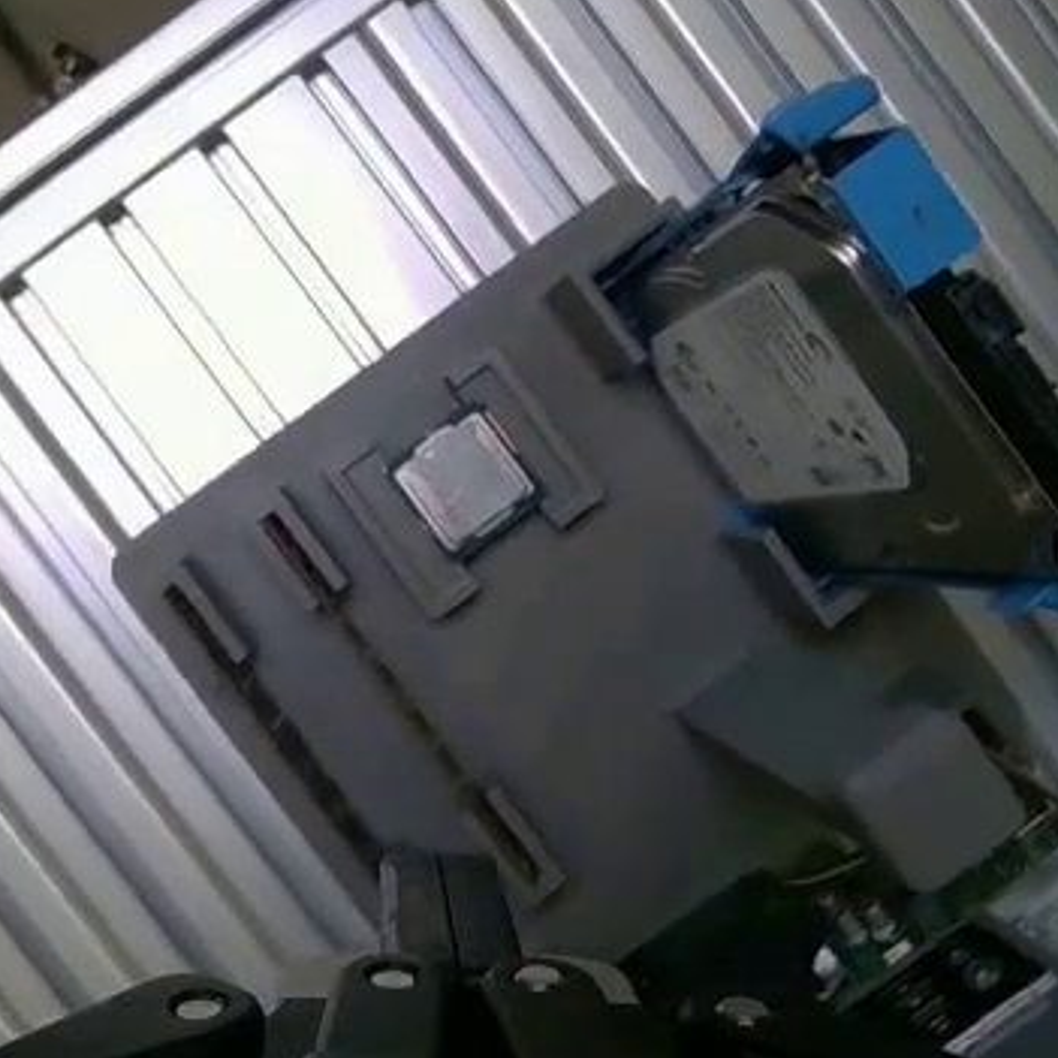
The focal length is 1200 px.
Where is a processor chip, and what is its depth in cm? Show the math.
Position in the image: (462, 480)
Endpoints: (433, 436), (495, 529)
Apparent size = √((495 - 433)² + (529 - 436)²) = 112 px
Actual size ≈ 3.4 cm
Distance from the camera = focal length × actual size / apparent size = 1200 × 3.4 / 112 = 36.4 cm
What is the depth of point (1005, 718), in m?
0.379
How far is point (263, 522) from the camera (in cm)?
34.7
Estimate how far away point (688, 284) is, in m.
0.298
